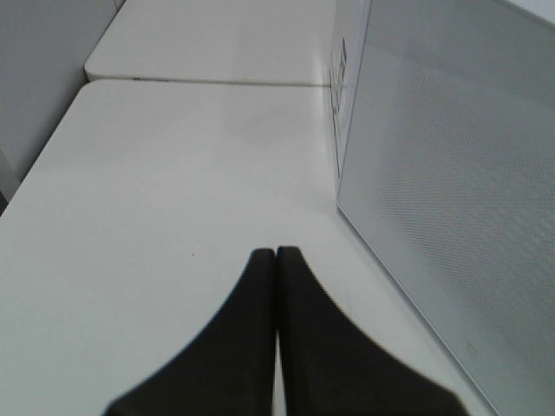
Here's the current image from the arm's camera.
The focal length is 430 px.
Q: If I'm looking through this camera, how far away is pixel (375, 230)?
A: 0.381 metres
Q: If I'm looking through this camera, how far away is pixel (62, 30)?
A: 0.554 metres
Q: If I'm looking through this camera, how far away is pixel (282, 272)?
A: 0.102 metres
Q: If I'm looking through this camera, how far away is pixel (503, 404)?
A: 0.298 metres
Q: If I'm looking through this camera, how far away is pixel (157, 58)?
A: 0.646 metres
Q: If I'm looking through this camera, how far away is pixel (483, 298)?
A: 0.280 metres
